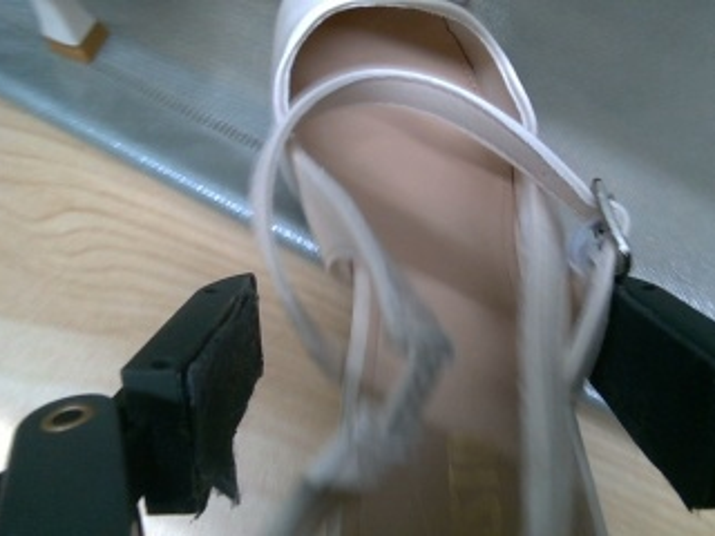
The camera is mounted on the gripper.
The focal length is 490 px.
(1) distance camera point (137,202)
(1) 166 millimeters
(2) 96 millimeters
Solution: 1
(2) From the camera, how far is point (27,242)?
(1) 78 millimeters
(2) 336 millimeters
(3) 162 millimeters
Solution: 3
(3) What's the distance from my viewpoint to point (678,106)?
(1) 109 millimeters
(2) 176 millimeters
Solution: 2
(4) I'd like the distance from the camera to point (682,52).
(1) 183 millimeters
(2) 62 millimeters
(3) 36 millimeters
(4) 106 millimeters
Solution: 1
(5) How much more distant from the viewpoint is point (92,92) than point (606,467)?
(1) 54 millimeters
(2) 93 millimeters
(3) 31 millimeters
(4) 162 millimeters
Solution: 3
(6) Based on this photo, what's the distance between point (682,52) and point (92,92)?
(1) 221 millimeters
(2) 156 millimeters
Solution: 1
(7) What's the length of the vector from point (678,106) to point (606,467)?
(1) 205 millimeters
(2) 134 millimeters
Solution: 2
(8) Distance of point (175,32) from the lens?
(1) 390 millimeters
(2) 1792 millimeters
(3) 836 millimeters
(4) 182 millimeters
Solution: 4
